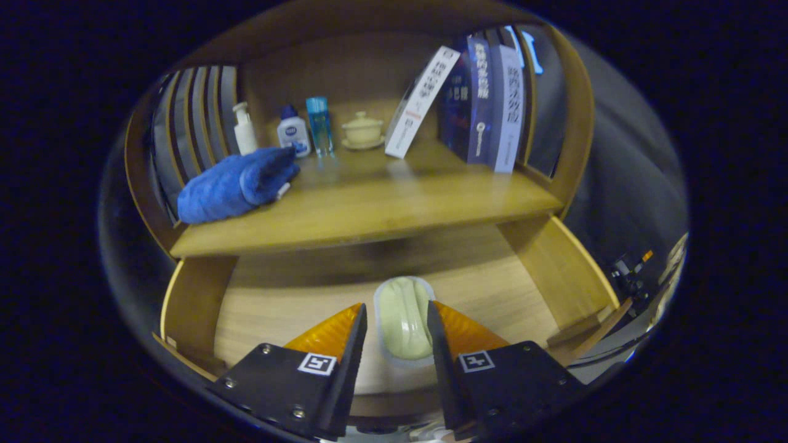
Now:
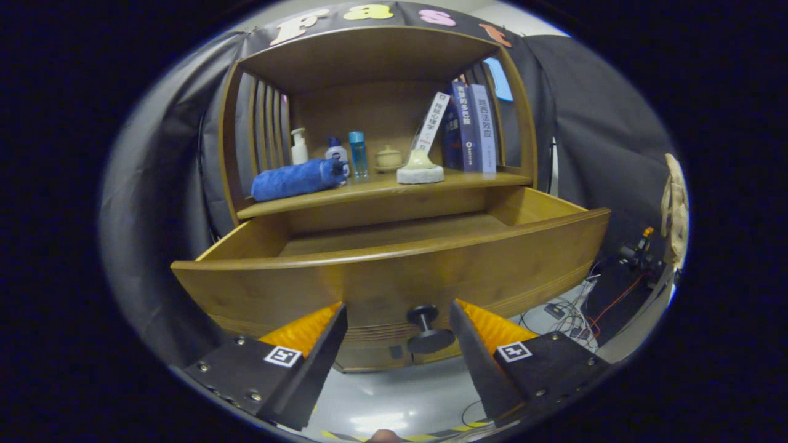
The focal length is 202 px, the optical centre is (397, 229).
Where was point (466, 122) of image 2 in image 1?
[483, 94]
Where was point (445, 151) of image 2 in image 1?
[443, 122]
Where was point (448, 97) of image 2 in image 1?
[457, 55]
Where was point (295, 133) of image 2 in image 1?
[238, 109]
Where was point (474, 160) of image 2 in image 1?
[484, 149]
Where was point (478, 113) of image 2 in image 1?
[503, 86]
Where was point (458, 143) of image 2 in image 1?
[465, 121]
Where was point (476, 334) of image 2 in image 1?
on the gripper
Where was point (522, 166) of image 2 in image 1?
[556, 180]
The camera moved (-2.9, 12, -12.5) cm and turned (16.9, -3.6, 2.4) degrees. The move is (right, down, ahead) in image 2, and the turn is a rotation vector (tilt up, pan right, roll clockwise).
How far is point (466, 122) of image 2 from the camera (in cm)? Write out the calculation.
Match in image 1: (483, 94)
Lens distortion: too large to triangulate
Estimated depth ≈ 37.2 cm
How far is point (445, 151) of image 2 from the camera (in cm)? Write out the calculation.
Match in image 1: (443, 122)
Lens distortion: too large to triangulate
Estimated depth ≈ 52.4 cm
